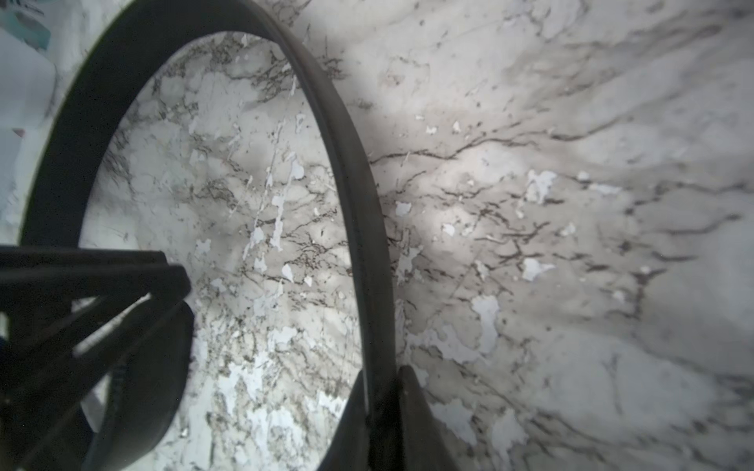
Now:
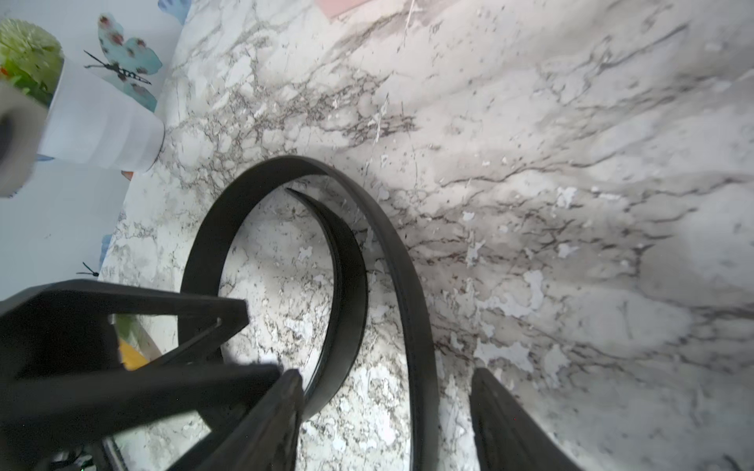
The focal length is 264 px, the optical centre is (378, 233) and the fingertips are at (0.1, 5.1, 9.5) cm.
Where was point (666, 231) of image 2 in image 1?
[688, 249]
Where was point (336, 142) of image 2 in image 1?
[244, 94]
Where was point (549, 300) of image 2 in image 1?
[505, 343]
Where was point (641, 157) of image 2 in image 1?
[658, 127]
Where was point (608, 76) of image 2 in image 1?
out of view
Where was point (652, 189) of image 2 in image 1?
[672, 180]
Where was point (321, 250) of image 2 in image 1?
[220, 245]
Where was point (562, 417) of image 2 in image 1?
out of view
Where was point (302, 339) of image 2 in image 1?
[196, 363]
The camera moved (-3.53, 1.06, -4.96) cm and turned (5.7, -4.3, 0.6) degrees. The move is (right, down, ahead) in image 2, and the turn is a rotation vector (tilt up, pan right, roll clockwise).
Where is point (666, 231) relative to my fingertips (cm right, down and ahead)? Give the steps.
In image 1: (688, 249)
Lens distortion: small
Corrected for the turn = (688, 249) rotated by (-5.7, 4.3, -0.6) degrees = (744, 275)
Shift in x = 744 - 666 = 78 px
Pixels from centre = 744 - 378 = 366 px
Depth = (focal length · move right - pixels from centre · move ahead) / shift = (264 · (-3.53) - 366 · (-4.96)) / 78 = (-931.92 - (-1815.36)) / 78 = 883.44 / 78 = 11.3 cm
Right of the camera = (x - centre x) · depth / focal length = (666 - 378) · 11.3 / 264 = 12.3 cm
Down from the camera = (y - centre y) · depth / focal length = (231 - 233) · 11.3 / 264 = -0.1 cm
From the fingertips = (right, down, depth) - fingertips = (12.3, -0.1, 11.3) - (0.1, 5.1, 9.5) = (12.2, -5.2, 1.8) cm
If I closed now, would that point be between the fingertips? no
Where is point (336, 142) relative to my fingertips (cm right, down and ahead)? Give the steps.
In image 1: (244, 94)
Lens distortion: small
Corrected for the turn = (244, 94) rotated by (-5.7, 4.3, -0.6) degrees = (272, 131)
Shift in x = 272 - 336 = -64 px
Pixels from centre = 272 - 378 = -106 px
Depth = (focal length · move right - pixels from centre · move ahead) / shift = (264 · (-3.53) - (-106) · (-4.96)) / (-64) = (-931.92 - 525.76) / (-64) = -1457.68 / (-64) = 22.8 cm
Right of the camera ≈ -3.6 cm
Down from the camera ≈ -7.4 cm
From the fingertips = (right, down, depth) - fingertips = (-3.6, -7.4, 22.8) - (0.1, 5.1, 9.5) = (-3.7, -12.5, 13.3) cm
If I closed now, would that point be between the fingertips? no
